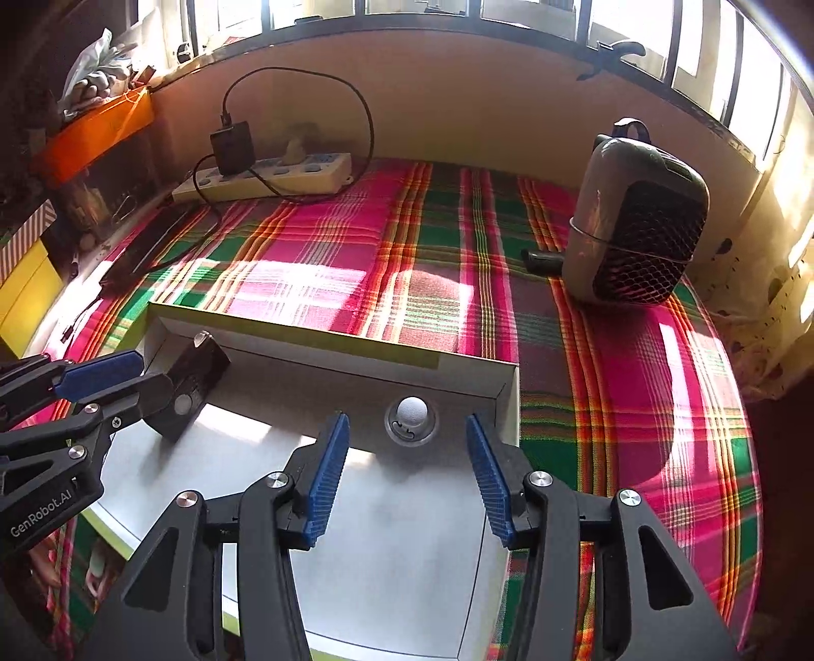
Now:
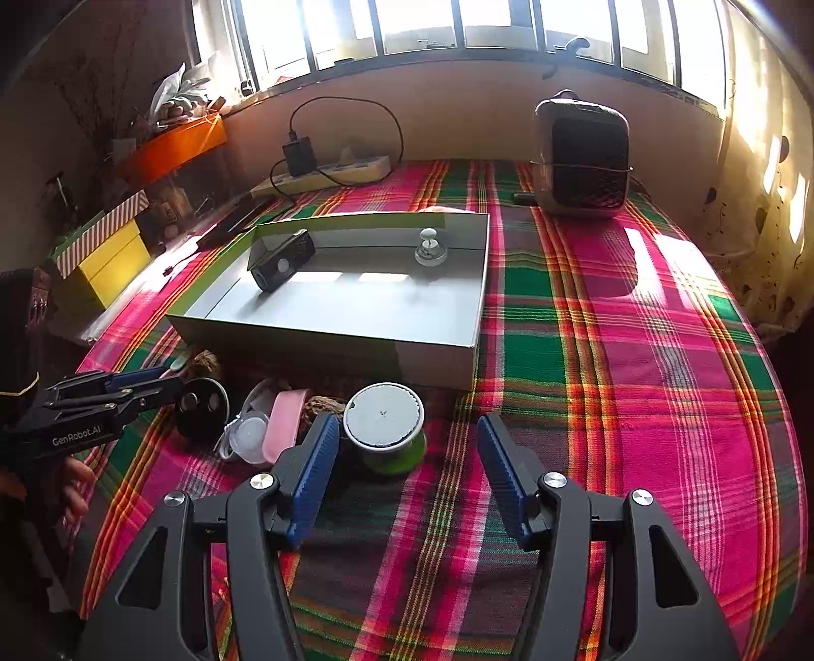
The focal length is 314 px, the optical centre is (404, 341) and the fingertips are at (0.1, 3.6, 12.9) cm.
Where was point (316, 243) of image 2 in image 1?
[230, 350]
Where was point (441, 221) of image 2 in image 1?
[433, 360]
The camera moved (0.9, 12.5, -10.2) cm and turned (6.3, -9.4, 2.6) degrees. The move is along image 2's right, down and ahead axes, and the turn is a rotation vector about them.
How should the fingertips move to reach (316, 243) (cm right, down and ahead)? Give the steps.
Match in image 1: (230, 350)
Lens distortion: significant, but it mostly cancels in the depth
With the camera's turn undone = (230, 350) rotated by (-6.3, 9.4, -2.6) degrees = (292, 389)
Shift in y = 389 - 243 = 146 px
Pixels from centre = 389 - 341 = 48 px
Depth = (focal length * move down - pixels from centre * move ahead) / shift = (314 * 12.5 - 48 * (-10.2)) / 146 = (3925 - (-489.6)) / 146 = 4414.6 / 146 = 30.2 cm
Right of the camera ≈ -9.0 cm
Down from the camera ≈ -10.0 cm
Offset = (right, down, depth) - fingertips = (-9.0, -10.0, 30.2) - (0.1, 3.6, 12.9) = (-9.1, -13.6, 17.3) cm
Would the fingertips close on that exact spot? no
